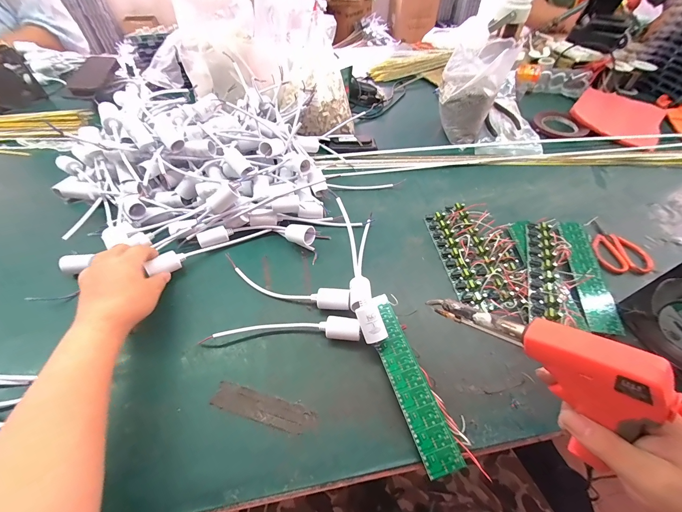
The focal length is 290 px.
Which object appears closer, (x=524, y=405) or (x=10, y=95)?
(x=524, y=405)

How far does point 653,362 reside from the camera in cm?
19.6

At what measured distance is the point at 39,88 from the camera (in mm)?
768

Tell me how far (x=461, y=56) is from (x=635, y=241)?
1.564ft

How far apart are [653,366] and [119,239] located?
58.7cm

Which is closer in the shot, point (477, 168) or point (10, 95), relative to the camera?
point (477, 168)

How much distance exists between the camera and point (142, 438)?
31.2cm

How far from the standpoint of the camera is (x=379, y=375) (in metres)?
0.35

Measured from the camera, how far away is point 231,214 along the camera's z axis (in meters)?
0.48

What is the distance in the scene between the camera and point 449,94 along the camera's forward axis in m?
0.63

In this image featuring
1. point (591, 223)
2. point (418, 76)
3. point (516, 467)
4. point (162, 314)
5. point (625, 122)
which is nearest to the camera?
point (162, 314)

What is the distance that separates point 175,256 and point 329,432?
0.32m

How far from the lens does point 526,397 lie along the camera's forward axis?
343mm

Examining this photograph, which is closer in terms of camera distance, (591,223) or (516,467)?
(516,467)

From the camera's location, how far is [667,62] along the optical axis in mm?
741

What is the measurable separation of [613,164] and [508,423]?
1.933 feet

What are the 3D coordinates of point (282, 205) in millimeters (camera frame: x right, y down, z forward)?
(-94, -82, 474)

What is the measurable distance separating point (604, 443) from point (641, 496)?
1.37 inches

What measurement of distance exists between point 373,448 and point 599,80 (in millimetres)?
1087

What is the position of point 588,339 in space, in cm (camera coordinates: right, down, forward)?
(18.6, 6.3, 22.1)

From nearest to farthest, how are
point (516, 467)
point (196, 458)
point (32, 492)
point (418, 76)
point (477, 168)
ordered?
point (32, 492), point (196, 458), point (516, 467), point (477, 168), point (418, 76)

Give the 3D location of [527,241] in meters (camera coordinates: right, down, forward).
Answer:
(0.292, -0.022, 0.462)

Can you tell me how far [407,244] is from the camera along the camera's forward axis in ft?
1.60
